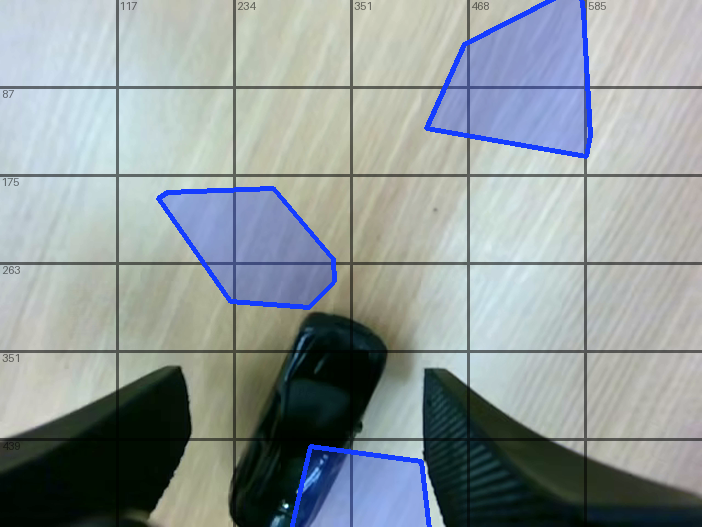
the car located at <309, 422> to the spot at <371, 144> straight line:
8.2 centimetres
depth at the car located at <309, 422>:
11.9 centimetres
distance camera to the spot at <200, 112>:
12.1 centimetres
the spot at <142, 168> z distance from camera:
12.3 centimetres
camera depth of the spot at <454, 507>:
8.9 centimetres
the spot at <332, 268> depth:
13.1 centimetres
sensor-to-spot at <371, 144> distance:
12.6 centimetres
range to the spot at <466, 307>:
13.5 centimetres
